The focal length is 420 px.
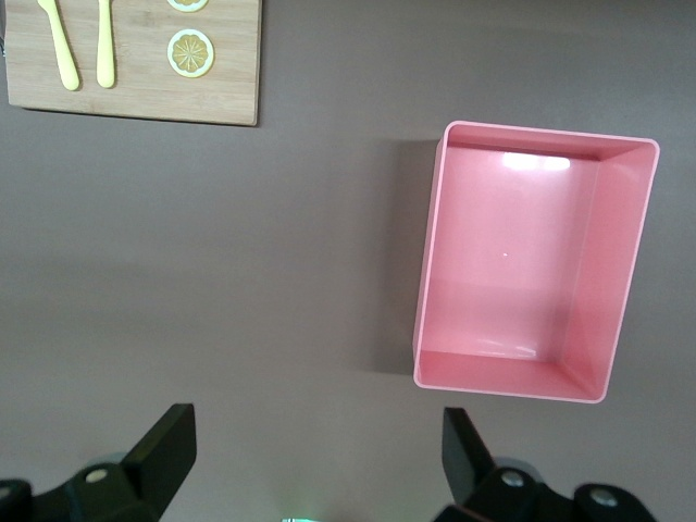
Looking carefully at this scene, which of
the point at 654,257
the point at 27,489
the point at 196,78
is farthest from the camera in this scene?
the point at 654,257

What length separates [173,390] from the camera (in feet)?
2.104

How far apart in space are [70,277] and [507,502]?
68.8 cm

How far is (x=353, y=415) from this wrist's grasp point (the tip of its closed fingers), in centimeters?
50.6

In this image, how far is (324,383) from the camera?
0.631 metres

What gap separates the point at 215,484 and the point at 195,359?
21.3 cm

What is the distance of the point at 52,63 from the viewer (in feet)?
1.792

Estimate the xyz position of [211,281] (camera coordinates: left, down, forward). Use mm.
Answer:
(202, 27, 610)

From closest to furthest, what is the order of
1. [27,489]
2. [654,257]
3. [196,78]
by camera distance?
[27,489]
[196,78]
[654,257]

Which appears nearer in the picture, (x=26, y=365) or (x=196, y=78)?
(x=196, y=78)

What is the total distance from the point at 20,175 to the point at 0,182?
0.101 feet

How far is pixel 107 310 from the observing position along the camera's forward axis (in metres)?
0.622

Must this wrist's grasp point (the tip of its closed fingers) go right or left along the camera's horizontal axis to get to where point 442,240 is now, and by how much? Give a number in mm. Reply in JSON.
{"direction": "right", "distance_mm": 138}

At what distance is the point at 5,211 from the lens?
0.601 meters

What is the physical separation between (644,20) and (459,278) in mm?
403

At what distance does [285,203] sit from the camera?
1.926 feet

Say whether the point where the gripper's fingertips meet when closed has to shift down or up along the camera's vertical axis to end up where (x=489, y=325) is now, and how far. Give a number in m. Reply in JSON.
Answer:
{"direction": "down", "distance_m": 0.031}

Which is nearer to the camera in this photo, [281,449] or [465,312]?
[465,312]

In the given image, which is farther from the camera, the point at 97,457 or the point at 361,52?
the point at 97,457

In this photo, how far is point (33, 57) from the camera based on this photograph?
21.48 inches

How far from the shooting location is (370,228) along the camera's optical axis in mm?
590

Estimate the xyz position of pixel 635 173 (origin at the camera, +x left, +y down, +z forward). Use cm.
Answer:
(-33.6, -10.5, 49.2)

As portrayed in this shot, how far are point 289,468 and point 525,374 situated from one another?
385 mm

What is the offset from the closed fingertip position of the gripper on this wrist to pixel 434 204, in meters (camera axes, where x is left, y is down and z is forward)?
(-0.112, -0.129, 0.343)

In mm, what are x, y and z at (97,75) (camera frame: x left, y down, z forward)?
(333, -246, 547)

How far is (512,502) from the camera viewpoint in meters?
0.095

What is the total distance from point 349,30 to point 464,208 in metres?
0.279
